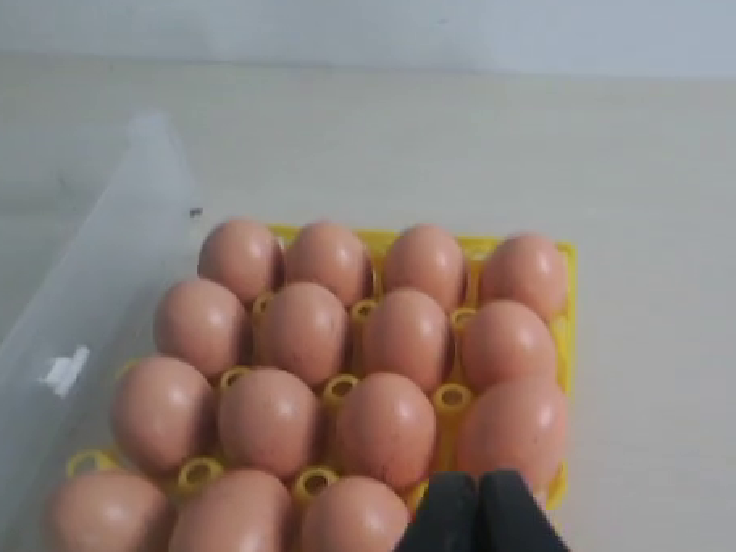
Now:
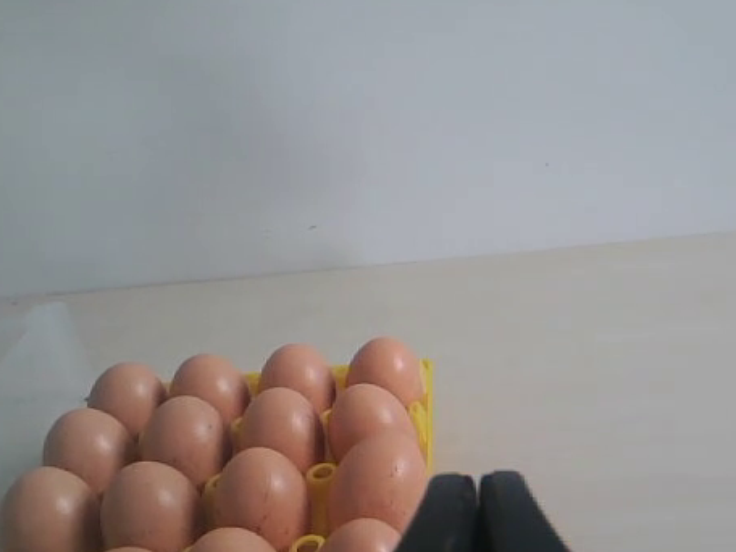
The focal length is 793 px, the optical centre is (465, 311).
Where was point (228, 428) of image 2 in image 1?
[350, 315]
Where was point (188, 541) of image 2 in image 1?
[309, 458]
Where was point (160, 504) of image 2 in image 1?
[280, 418]
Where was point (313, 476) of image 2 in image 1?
[442, 401]
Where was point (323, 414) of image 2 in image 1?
[454, 314]
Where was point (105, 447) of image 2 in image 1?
[219, 324]
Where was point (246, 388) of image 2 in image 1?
[368, 262]
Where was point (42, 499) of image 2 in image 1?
[157, 394]
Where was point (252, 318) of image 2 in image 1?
[368, 129]
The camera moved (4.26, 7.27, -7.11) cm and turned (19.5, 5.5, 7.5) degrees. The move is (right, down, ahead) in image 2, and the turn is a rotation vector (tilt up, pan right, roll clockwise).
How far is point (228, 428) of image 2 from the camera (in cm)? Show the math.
Match in image 1: (350, 315)
Lens distortion: small
Without the rotation = (350, 315) rotated by (-19.5, -5.5, -7.5) degrees = (280, 621)
Shift in y = 621 - 428 = 193 px
Pixels from centre = 621 - 311 = 310 px
Depth = (focal length * move down - pixels from centre * move ahead) / shift = (793 * 7.27 - 310 * (-7.11)) / 193 = (5765.11 - (-2204.1)) / 193 = 7969.21 / 193 = 41.3 cm
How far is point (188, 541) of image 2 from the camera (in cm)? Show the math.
Match in image 1: (309, 458)
Lens distortion: small
Without the rotation = (309, 458) rotated by (-19.5, -5.5, -7.5) degrees = (243, 806)
Shift in y = 806 - 541 = 265 px
Pixels from centre = 806 - 311 = 495 px
Depth = (focal length * move down - pixels from centre * move ahead) / shift = (793 * 7.27 - 495 * (-7.11)) / 265 = (5765.11 - (-3519.45)) / 265 = 9284.56 / 265 = 35.0 cm
